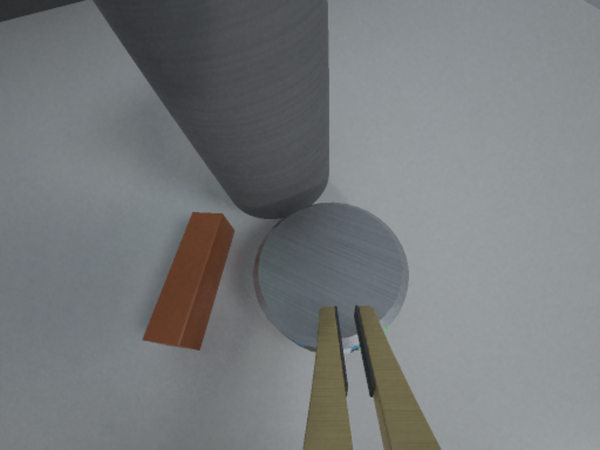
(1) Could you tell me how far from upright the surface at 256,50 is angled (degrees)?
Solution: 2
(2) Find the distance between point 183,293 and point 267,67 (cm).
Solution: 13
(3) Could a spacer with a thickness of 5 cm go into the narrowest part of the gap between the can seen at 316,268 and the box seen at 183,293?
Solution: nope
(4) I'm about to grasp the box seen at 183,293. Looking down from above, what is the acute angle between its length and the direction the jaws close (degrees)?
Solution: 81
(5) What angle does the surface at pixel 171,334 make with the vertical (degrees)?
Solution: 90
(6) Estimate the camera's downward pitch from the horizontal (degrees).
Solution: 59
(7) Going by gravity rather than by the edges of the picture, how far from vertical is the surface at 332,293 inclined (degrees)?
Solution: 90
